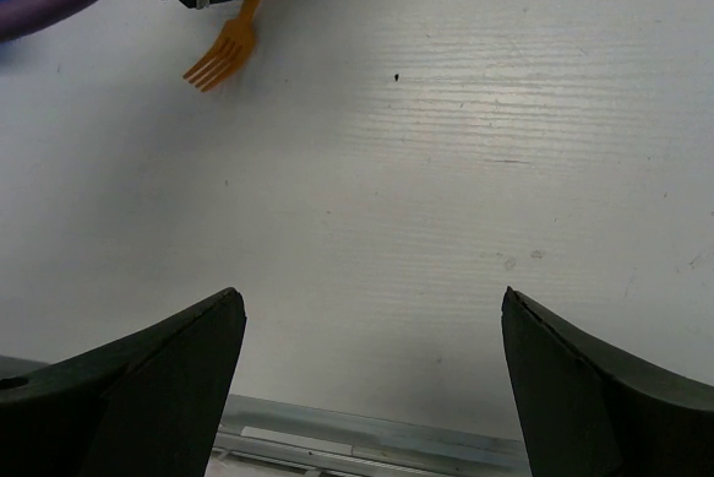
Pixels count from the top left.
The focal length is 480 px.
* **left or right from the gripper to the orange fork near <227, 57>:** left
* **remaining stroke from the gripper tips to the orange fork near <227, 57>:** 19.0 centimetres
